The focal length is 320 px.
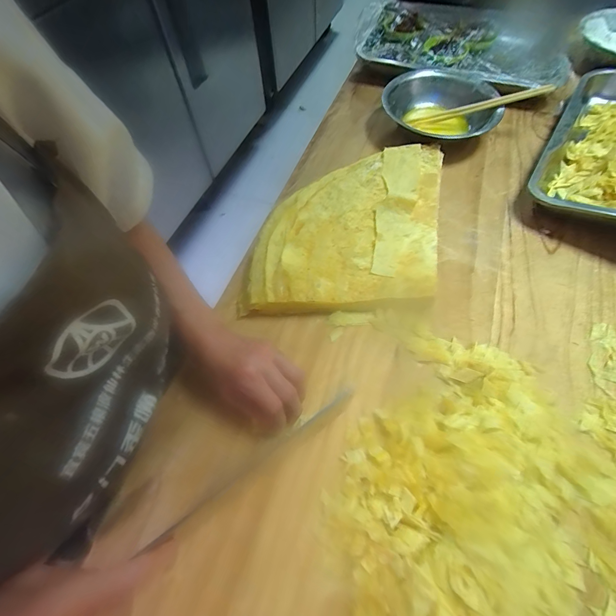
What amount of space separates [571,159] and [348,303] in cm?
45.8

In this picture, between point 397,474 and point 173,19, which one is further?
point 173,19

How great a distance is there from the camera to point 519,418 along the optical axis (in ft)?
1.045

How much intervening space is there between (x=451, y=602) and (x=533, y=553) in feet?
0.267

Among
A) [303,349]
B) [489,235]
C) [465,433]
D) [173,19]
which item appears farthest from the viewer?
[173,19]

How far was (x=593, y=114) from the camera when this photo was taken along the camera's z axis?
58.0cm

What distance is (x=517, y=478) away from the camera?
0.939ft

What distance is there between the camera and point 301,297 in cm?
38.1

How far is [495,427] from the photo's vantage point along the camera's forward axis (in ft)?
1.008

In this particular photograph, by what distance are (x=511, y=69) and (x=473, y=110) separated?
0.215m

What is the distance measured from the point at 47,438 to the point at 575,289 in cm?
55.3

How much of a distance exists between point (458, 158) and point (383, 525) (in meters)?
0.529

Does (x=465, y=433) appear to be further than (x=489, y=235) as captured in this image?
No

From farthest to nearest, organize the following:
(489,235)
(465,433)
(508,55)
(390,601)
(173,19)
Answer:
(173,19) → (508,55) → (489,235) → (465,433) → (390,601)

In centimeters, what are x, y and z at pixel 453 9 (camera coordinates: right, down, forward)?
(31.3, -64.0, 69.3)

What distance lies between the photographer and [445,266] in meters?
0.438

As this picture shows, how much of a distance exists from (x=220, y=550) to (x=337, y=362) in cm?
20.9

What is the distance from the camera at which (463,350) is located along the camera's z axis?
0.373 meters

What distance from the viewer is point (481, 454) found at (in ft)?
0.949

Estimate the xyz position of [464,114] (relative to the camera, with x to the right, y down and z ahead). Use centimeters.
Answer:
(26.8, -33.1, 55.2)

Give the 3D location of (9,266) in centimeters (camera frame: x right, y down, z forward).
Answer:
(-12.5, -1.8, 13.5)

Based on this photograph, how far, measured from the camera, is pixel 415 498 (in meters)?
0.287

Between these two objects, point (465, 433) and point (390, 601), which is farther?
point (465, 433)
